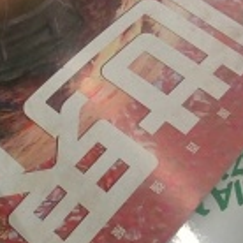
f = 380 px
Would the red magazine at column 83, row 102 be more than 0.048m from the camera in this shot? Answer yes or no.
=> Yes.
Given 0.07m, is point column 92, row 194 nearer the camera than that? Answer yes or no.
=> No.
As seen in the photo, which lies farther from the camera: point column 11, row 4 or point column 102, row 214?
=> Point column 11, row 4 is farther.
